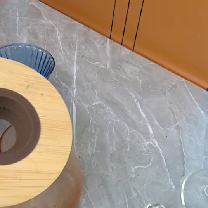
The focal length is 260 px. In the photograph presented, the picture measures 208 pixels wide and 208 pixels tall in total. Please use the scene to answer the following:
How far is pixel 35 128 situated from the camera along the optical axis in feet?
0.76

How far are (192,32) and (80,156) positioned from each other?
354 millimetres

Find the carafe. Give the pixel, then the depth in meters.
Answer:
(51, 207), 0.314 meters

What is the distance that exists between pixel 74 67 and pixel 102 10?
0.21 m

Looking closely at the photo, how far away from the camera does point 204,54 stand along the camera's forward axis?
558mm

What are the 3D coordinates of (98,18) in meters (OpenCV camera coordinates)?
(-0.013, -0.203, 0.701)

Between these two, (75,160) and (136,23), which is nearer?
(75,160)

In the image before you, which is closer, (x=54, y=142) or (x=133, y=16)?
(x=54, y=142)

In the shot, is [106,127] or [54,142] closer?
[54,142]

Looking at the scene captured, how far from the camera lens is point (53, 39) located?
62.2 cm

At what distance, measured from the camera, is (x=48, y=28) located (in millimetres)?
656

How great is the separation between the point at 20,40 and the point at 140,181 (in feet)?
1.33

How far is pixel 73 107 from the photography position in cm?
45.9

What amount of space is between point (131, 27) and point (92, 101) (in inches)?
9.99

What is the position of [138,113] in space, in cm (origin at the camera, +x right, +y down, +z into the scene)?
(6.3, 1.7, 47.0)

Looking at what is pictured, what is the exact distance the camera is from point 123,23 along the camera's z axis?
0.66 meters

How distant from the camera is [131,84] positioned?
531 millimetres

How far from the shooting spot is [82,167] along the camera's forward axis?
36.7 centimetres
